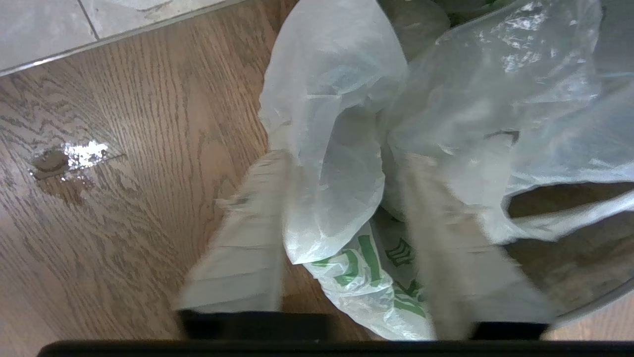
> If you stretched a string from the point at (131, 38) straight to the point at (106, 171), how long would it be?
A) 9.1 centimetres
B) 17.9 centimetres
B
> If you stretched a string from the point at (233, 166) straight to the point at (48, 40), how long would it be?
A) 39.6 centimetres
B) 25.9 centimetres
B
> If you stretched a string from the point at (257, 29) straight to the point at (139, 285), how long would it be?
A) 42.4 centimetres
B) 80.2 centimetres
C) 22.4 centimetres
A
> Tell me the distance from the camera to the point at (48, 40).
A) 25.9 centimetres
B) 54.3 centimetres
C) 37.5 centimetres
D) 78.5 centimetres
C
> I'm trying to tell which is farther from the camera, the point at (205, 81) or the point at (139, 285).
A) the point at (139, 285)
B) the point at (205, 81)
A
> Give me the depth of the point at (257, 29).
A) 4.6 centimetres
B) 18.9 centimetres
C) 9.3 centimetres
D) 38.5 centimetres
D
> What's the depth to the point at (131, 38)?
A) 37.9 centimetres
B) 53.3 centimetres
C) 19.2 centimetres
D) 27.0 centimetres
A
